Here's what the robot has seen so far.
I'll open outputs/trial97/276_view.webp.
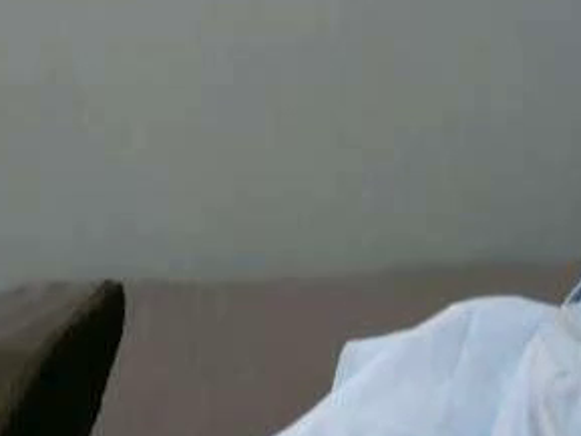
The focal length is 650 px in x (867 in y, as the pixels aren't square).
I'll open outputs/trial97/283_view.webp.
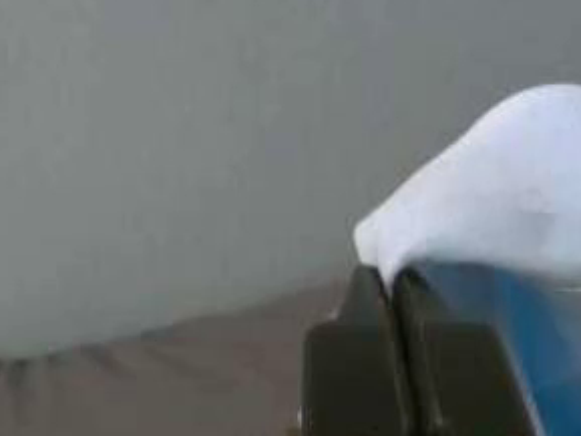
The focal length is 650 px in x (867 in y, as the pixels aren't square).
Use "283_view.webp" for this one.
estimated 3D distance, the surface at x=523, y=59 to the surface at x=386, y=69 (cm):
10.5
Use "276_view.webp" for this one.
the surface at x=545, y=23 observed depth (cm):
79.1
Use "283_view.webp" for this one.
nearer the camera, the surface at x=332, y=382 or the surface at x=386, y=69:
surface at x=332, y=382
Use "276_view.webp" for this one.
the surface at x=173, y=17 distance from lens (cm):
84.9
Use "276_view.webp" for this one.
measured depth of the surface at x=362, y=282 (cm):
82.6
